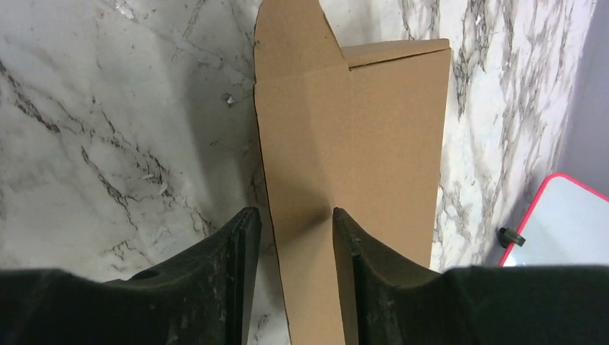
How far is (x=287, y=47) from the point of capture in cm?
11.7

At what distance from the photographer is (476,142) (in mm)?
350

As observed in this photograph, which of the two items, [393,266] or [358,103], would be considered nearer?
[393,266]

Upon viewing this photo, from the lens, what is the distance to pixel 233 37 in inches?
6.25

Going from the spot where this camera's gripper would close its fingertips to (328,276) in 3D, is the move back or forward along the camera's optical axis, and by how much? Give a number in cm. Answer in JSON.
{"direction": "forward", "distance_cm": 2.3}

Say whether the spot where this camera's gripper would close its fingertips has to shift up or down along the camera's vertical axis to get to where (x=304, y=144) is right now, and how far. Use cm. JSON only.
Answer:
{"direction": "up", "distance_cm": 3.2}

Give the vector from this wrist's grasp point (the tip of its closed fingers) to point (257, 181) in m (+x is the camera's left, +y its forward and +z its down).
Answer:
(0.025, 0.044, -0.014)

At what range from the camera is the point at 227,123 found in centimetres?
17.1

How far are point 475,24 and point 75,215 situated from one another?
33.2cm

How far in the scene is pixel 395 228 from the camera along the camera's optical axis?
0.200 meters

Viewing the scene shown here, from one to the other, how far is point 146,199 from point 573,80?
62.2cm

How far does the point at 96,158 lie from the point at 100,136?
10 millimetres

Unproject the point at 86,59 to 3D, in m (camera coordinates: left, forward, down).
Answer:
(0.090, 0.127, -0.047)

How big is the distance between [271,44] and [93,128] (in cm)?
8.8

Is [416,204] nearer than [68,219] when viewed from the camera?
No

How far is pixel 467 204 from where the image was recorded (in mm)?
384

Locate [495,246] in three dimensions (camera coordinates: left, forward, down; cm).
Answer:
(-30.1, 49.2, 11.4)

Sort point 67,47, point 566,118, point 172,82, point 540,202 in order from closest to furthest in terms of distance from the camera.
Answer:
1. point 67,47
2. point 172,82
3. point 540,202
4. point 566,118

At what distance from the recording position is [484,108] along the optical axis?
339 millimetres

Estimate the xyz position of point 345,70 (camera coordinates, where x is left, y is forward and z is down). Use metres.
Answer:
(-0.017, 0.134, -0.045)

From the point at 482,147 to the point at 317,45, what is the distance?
31.3 centimetres

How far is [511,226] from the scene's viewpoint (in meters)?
0.515

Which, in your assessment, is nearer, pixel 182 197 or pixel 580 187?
pixel 182 197

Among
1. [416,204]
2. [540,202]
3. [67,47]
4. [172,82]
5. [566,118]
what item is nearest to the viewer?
[67,47]

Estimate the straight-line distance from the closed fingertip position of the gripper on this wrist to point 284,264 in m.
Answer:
0.026

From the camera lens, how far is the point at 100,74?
131 mm

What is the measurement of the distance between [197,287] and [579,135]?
703 mm
